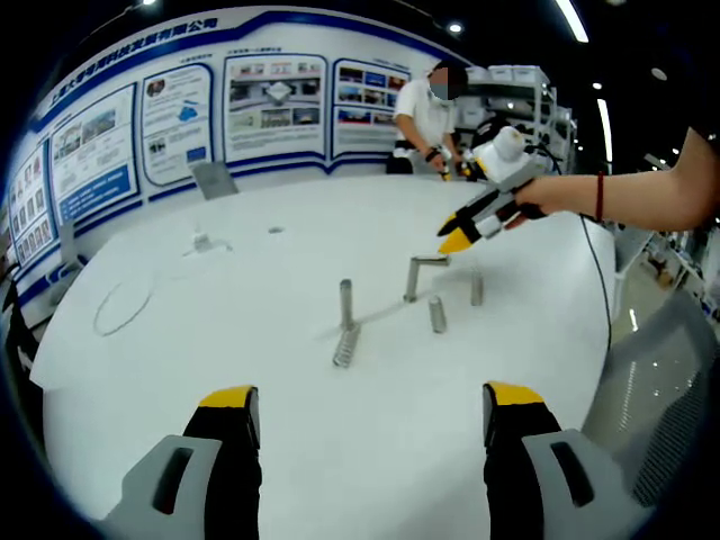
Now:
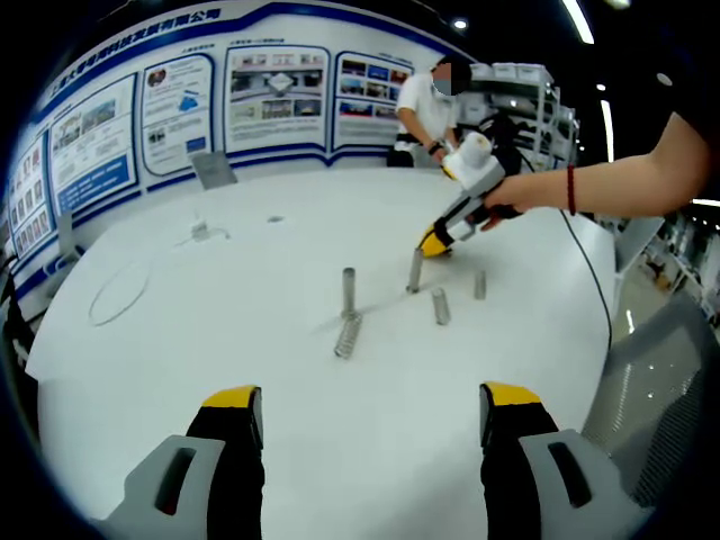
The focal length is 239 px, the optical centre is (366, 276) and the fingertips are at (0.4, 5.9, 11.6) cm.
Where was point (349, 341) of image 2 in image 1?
[348, 351]
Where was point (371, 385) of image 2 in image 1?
[370, 392]
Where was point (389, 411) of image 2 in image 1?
[387, 417]
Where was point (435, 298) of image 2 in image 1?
[432, 306]
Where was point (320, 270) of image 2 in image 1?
[318, 281]
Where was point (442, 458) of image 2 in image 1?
[440, 461]
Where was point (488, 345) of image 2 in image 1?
[486, 351]
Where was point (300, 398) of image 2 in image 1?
[300, 406]
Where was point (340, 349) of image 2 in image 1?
[338, 358]
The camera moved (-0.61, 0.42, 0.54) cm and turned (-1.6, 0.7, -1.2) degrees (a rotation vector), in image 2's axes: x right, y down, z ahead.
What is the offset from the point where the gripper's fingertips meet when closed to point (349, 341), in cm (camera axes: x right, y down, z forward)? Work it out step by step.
In image 1: (348, 351)
Lens distortion: small
Without the rotation = (348, 351) rotated by (1.6, -0.7, 1.2) degrees = (344, 343)
Disparity in x = 344 - 349 = -5 px, too small to triangulate
Estimated depth ≈ 21.9 cm
Right of the camera ≈ -1.6 cm
Down from the camera ≈ 6.2 cm
Offset = (right, down, depth) - fingertips = (-1.6, 6.2, 21.9) - (0.4, 5.9, 11.6) = (-2.0, 0.3, 10.3) cm
Between the fingers? no
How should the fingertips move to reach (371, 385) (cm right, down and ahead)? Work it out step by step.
In image 1: (370, 392)
Lens distortion: small
Without the rotation = (370, 392) rotated by (1.6, -0.7, 1.2) degrees = (365, 384)
Disparity in x = 365 - 371 = -6 px, too small to triangulate
Estimated depth ≈ 18.5 cm
Right of the camera ≈ 0.4 cm
Down from the camera ≈ 9.1 cm
Offset = (right, down, depth) - fingertips = (0.4, 9.1, 18.5) - (0.4, 5.9, 11.6) = (0.0, 3.2, 6.9) cm
Between the fingers? no
